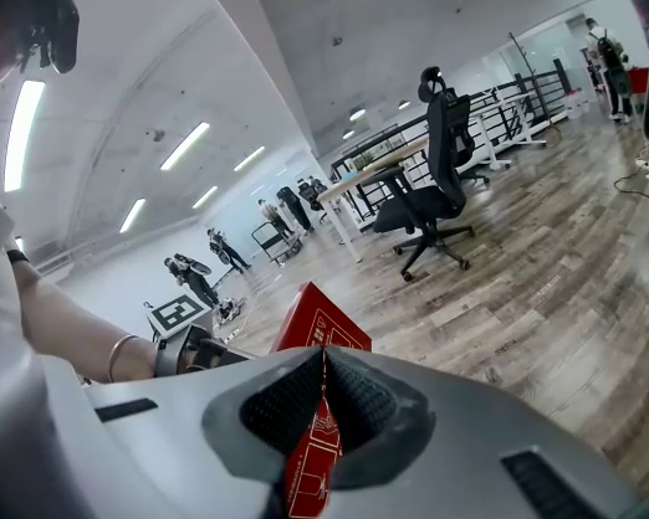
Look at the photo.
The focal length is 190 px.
How much distance separates the camera from point (x=248, y=170)? Use a full sentence.
From where the picture was taken, point (x=248, y=170) is about 5.43 m away.
Give the 3D distance separating point (x=239, y=200) and point (x=248, y=170). Use a full sentence.
The segment joining point (x=239, y=200) and point (x=248, y=170) has a length of 1.00 m.
Point (x=422, y=320) closer than 2 m to the lens?
Yes
Need to know the nearer one: point (x=388, y=241) or point (x=239, y=200). Use a full sentence.
Looking at point (x=388, y=241) and point (x=239, y=200), the camera sits closer to point (x=388, y=241).
Quick one: depth of point (x=229, y=301)? Use a full sentence.
The depth of point (x=229, y=301) is 3.01 m.
Estimate the camera's range to point (x=315, y=242). Use a full sentence.
Measured from the camera, point (x=315, y=242) is 3.57 m away.
Can you tell how far point (x=451, y=114) is from the camera? Use a full sentence.
Point (x=451, y=114) is at a depth of 1.33 m.
